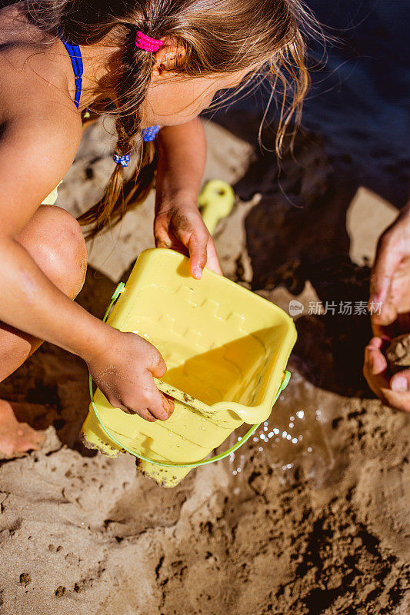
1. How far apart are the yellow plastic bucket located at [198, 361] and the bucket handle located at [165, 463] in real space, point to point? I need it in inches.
4.9 inches.
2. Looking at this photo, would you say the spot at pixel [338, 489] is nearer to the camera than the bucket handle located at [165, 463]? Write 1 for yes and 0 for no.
0
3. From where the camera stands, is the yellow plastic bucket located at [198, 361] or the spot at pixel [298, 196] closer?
The yellow plastic bucket located at [198, 361].
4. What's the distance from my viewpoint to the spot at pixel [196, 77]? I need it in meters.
0.598 meters.
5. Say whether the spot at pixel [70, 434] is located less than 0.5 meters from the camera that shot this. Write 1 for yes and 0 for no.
0
